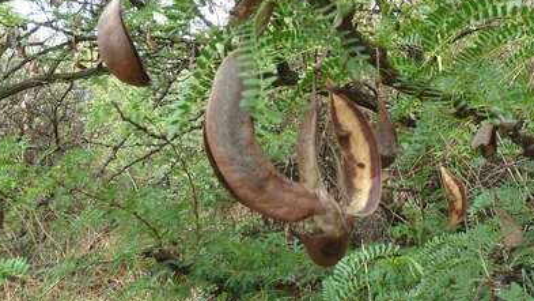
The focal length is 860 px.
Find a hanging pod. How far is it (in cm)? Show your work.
Location: (332, 214)
Edges: (311, 97), (332, 264)
Size in the image = √((332 − 311)² + (264 − 97)²) = 168 px
Actual size ≈ 9.5 cm
Distance = focal length × actual size ÷ size in the image = 860 × 9.5 ÷ 168 = 48.6 cm
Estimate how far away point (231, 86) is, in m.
0.449
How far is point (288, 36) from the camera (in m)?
0.572
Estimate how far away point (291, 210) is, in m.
0.458
